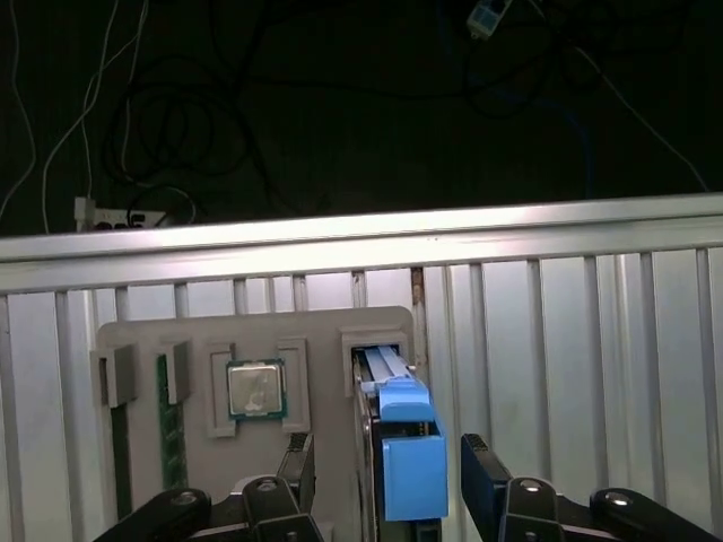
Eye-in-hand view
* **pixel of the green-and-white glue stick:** No green-and-white glue stick in this image
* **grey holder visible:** Yes
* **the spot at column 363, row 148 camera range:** 111.9 cm
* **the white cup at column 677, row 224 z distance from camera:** White cup not found
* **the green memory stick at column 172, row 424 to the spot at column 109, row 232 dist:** 13.3 cm
